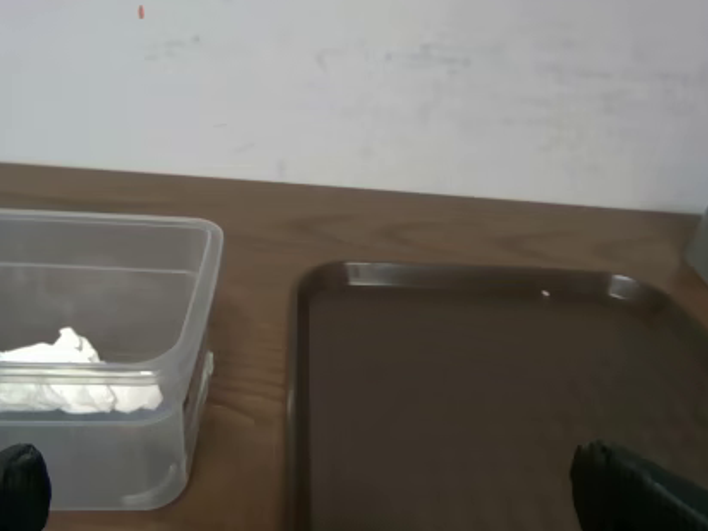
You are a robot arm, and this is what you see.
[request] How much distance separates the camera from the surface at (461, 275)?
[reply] 464 millimetres
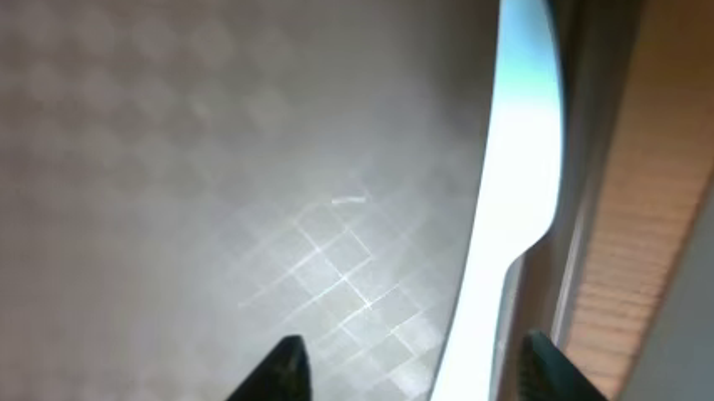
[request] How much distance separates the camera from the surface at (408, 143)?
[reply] 161 millimetres
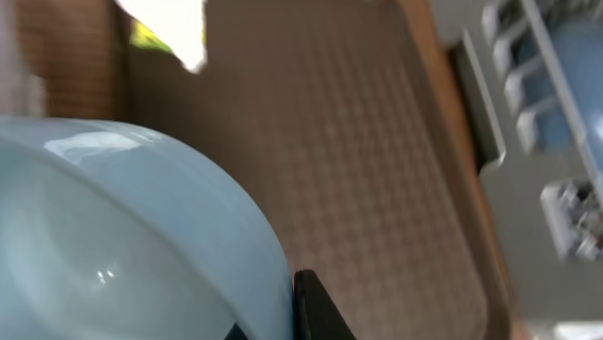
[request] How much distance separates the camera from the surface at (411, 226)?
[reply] 326 millimetres
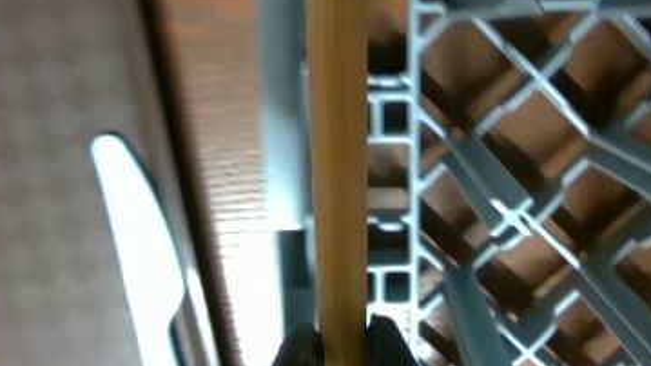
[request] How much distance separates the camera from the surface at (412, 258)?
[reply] 228 millimetres
